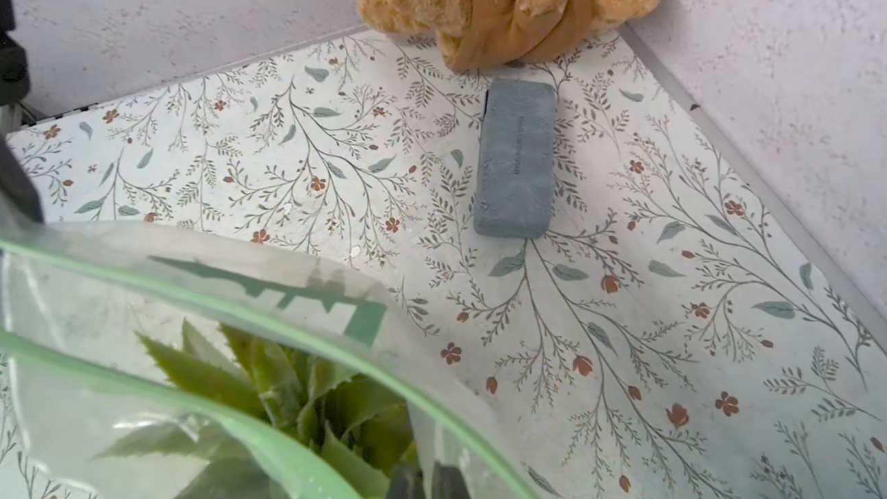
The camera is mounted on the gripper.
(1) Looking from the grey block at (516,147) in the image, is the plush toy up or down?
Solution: Up.
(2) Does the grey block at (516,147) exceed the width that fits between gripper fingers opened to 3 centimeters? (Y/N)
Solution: Y.
